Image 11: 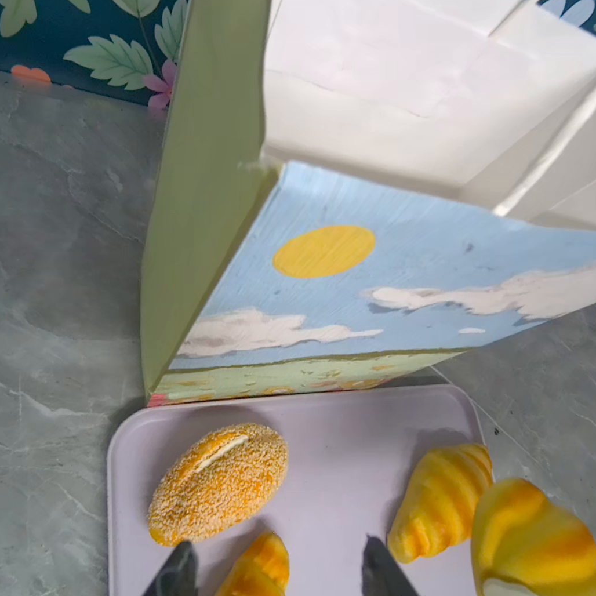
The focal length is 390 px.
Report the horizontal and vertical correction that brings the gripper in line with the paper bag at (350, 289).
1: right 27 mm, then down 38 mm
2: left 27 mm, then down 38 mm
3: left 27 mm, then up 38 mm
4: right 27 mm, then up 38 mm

4

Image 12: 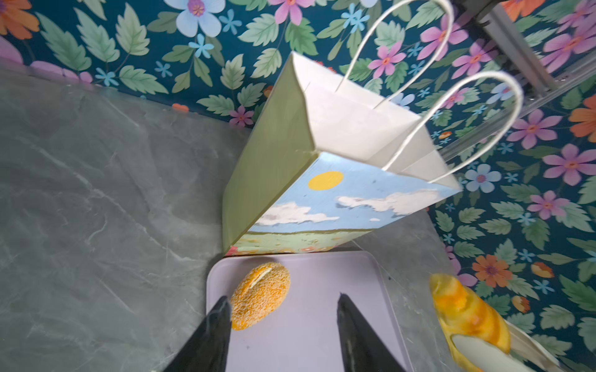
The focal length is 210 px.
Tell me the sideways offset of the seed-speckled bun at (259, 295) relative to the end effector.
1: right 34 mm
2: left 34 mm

2

